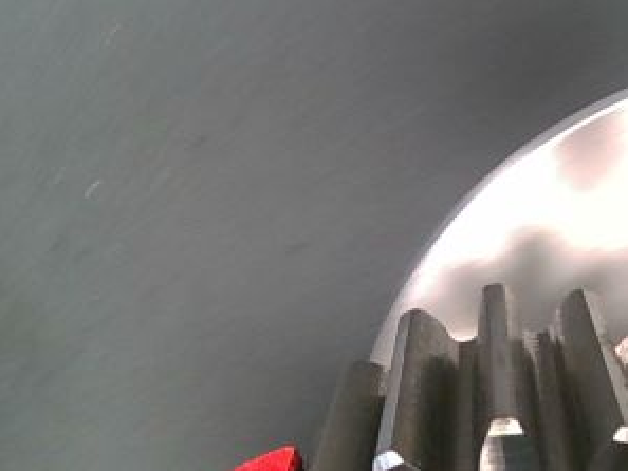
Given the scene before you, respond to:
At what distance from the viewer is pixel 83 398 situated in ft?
0.48

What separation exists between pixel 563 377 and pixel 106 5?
8.5 cm

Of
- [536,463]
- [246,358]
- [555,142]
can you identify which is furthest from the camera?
[246,358]

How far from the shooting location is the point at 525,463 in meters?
0.07

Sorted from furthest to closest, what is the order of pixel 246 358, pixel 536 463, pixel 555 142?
pixel 246 358 > pixel 555 142 > pixel 536 463

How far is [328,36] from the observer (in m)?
0.12

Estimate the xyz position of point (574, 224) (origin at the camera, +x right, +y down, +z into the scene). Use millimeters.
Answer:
(38, -2, 115)

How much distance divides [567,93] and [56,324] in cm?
9.0

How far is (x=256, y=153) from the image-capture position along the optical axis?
4.99 inches

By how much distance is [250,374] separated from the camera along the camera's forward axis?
13.9 centimetres

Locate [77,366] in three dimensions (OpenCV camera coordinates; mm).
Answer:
(-39, 22, 144)

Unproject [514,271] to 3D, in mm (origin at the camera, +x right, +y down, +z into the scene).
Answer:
(30, 5, 119)

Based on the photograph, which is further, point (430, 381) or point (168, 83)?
point (168, 83)

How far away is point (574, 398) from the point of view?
0.245 ft

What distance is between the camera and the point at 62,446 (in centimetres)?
14.9

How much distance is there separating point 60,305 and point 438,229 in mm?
63

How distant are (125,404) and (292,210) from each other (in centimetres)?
4.6

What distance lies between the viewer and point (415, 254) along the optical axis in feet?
0.42

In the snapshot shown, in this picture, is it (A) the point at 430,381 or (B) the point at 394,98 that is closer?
(A) the point at 430,381

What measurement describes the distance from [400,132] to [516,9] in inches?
0.97

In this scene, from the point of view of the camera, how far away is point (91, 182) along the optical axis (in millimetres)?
133

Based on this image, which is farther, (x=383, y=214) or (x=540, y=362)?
(x=383, y=214)
